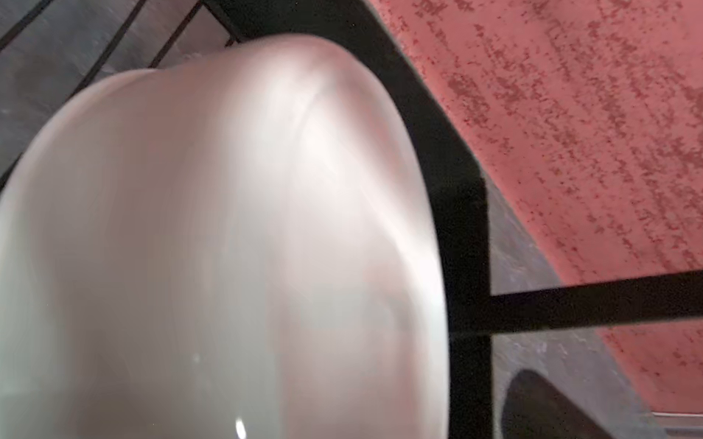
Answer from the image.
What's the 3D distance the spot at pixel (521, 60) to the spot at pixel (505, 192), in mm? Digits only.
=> 129
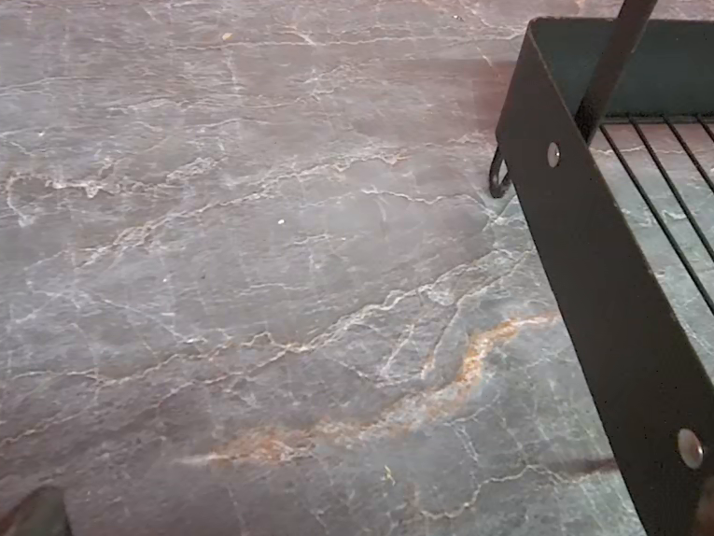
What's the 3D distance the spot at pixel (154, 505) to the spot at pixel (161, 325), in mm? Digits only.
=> 56
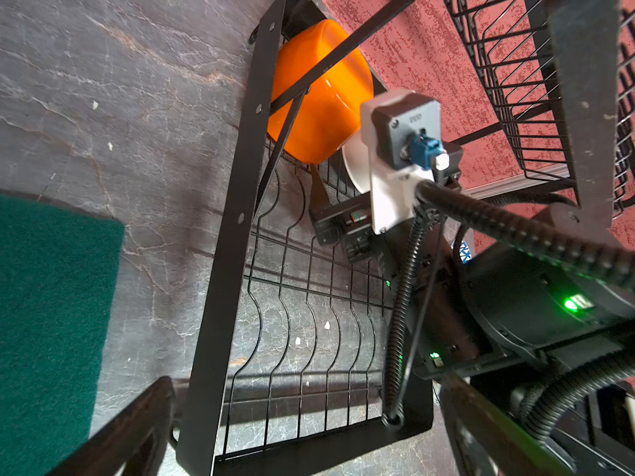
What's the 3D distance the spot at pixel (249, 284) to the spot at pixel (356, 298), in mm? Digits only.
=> 182
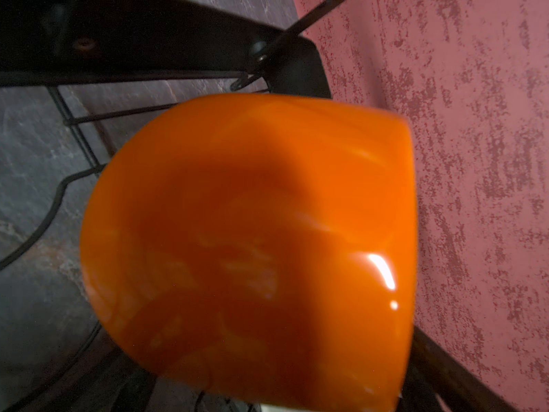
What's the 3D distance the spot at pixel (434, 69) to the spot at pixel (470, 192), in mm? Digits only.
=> 160
